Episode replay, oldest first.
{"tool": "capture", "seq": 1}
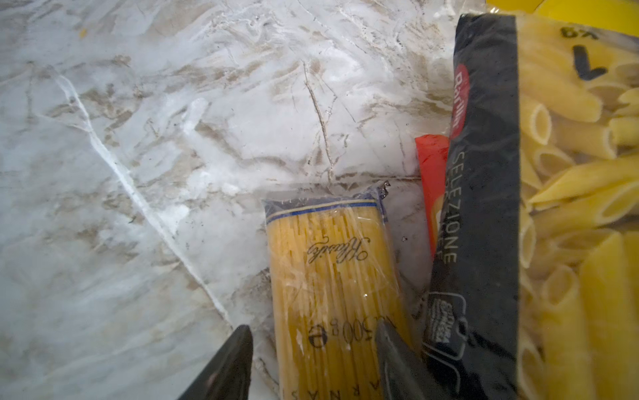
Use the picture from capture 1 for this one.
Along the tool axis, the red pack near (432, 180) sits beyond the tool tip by 8cm.
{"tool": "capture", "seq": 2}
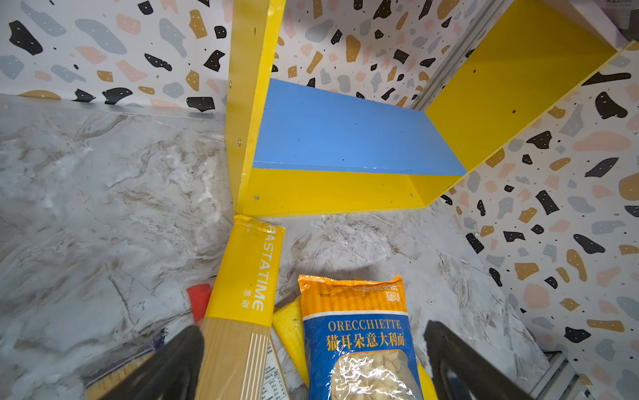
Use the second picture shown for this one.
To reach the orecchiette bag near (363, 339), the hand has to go right.
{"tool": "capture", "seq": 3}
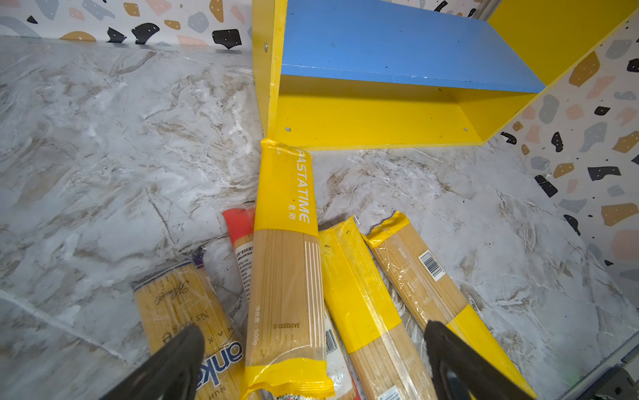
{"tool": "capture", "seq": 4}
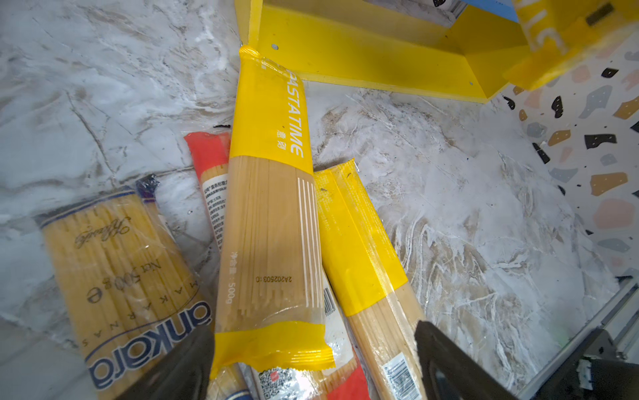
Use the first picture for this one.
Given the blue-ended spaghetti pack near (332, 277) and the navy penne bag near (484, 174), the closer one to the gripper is the blue-ended spaghetti pack.
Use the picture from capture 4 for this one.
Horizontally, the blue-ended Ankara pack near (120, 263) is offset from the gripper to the left.
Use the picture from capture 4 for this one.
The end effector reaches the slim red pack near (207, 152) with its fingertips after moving 10cm to the left, 4cm up and 15cm forward.
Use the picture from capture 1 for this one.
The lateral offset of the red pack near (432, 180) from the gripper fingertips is 8cm to the right.
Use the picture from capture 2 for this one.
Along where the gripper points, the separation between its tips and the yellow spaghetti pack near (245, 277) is 18cm.
